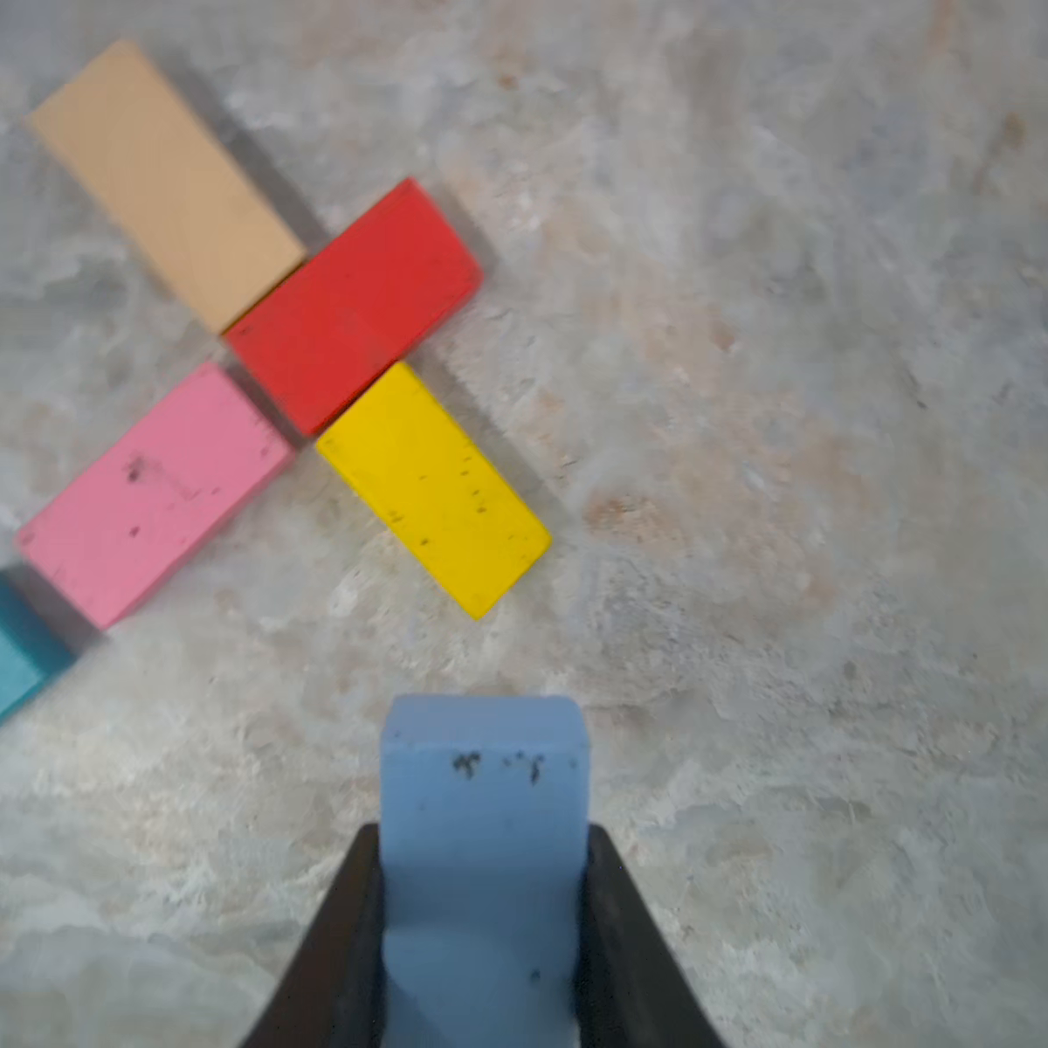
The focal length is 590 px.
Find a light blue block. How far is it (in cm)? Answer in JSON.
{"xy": [482, 761], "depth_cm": 8.0}
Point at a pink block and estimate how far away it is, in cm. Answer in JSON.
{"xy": [133, 518], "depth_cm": 14.2}
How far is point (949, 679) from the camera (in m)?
0.21
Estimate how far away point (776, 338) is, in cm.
18.7
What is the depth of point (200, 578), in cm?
16.0
